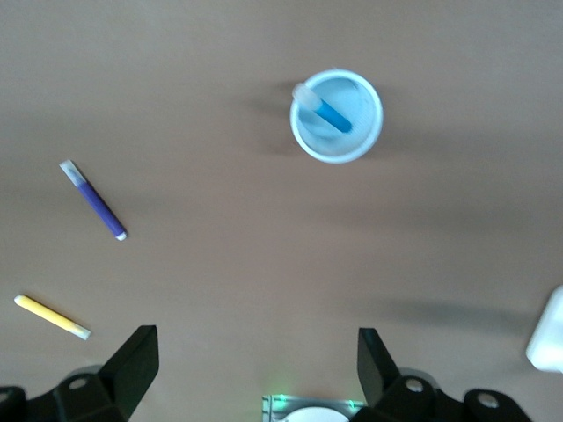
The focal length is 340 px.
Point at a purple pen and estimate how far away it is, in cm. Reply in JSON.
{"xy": [98, 205], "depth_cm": 48.8}
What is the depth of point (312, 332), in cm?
57.9
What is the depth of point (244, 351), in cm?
60.5
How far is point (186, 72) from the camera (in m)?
0.419
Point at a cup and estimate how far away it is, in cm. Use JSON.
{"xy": [352, 145], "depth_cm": 38.5}
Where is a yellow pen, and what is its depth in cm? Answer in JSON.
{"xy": [52, 317], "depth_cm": 58.3}
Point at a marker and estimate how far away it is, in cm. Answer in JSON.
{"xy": [330, 113], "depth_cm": 36.4}
